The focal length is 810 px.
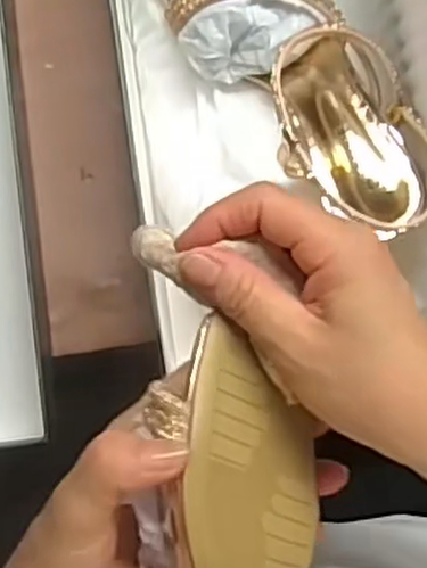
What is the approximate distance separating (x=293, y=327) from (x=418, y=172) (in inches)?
6.47

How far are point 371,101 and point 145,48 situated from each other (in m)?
0.143

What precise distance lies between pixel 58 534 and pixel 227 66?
275 mm

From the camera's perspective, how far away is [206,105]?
1.562ft

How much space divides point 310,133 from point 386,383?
0.633 feet

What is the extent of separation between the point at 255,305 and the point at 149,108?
0.215 meters

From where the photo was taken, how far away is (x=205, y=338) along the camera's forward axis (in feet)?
1.064

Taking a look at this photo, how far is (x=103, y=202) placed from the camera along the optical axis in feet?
1.686

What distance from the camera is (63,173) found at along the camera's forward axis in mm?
517

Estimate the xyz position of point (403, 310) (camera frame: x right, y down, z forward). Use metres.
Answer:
(0.071, 0.009, 0.310)

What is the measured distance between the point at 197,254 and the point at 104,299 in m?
0.201

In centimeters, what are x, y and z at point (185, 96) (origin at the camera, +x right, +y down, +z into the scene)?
(-1.7, -11.3, 47.8)

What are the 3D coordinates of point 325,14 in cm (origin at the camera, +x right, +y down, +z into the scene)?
(6.2, -15.0, 44.2)

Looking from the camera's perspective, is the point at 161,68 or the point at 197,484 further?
the point at 161,68

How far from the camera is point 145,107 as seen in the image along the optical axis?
48.7cm

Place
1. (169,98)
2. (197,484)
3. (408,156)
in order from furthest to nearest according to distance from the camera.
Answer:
(169,98)
(408,156)
(197,484)

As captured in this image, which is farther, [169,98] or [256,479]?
[169,98]

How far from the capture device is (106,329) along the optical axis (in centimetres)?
51.6

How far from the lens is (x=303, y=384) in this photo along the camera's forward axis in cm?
31.2

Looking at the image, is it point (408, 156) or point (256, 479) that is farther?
point (408, 156)

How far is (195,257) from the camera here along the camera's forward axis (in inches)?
12.56

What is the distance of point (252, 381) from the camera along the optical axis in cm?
32.9

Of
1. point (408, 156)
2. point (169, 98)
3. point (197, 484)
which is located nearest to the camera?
point (197, 484)
